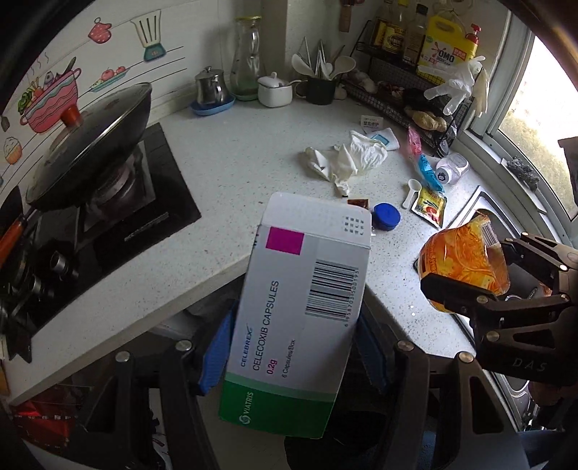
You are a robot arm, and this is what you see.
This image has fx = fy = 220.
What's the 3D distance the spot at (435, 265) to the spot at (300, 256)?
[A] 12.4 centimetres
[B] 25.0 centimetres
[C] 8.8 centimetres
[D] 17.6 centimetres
C
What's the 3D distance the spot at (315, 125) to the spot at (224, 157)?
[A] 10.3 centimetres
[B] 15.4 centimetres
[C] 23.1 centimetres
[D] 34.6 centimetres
C
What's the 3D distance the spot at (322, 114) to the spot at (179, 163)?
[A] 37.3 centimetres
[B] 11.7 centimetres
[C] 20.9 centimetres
A
